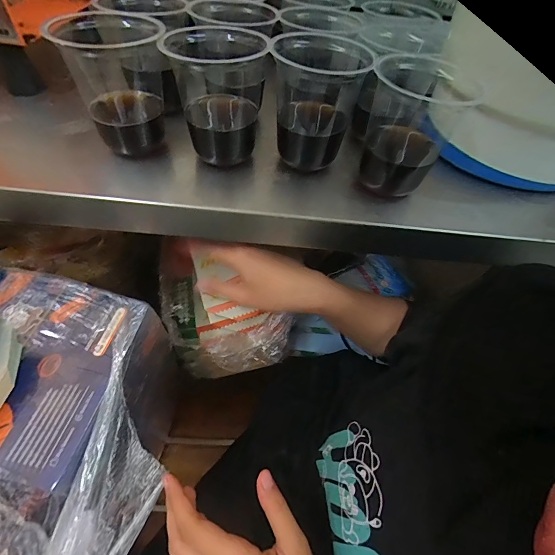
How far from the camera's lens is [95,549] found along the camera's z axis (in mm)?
253

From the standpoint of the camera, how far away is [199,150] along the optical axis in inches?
12.47

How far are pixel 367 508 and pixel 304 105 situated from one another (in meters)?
0.366

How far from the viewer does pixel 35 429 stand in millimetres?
271

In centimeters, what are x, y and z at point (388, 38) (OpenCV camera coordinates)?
(11.5, -24.9, 34.2)

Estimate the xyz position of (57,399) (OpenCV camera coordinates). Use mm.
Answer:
(-193, 107, 288)

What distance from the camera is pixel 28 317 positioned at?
1.055 feet

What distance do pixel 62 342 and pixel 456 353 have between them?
1.185 feet

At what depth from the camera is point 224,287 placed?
0.336m

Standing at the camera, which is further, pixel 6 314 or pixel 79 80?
pixel 6 314

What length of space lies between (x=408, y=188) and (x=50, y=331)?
0.362 m

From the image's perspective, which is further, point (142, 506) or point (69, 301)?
point (69, 301)

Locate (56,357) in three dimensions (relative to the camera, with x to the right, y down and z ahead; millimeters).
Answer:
(-204, 74, 303)

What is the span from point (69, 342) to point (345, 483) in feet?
0.911

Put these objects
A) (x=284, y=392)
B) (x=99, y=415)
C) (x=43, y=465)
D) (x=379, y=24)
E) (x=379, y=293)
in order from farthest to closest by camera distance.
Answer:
(x=379, y=293) → (x=284, y=392) → (x=379, y=24) → (x=99, y=415) → (x=43, y=465)

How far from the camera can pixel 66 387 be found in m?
0.295

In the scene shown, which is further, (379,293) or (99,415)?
(379,293)

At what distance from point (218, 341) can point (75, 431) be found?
0.707ft

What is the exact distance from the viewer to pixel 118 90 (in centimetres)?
29.0

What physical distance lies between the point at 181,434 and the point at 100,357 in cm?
37.9

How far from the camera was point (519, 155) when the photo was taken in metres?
0.324

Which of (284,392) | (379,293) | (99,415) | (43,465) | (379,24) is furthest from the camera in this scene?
(379,293)

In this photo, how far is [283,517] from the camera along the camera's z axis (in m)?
0.243
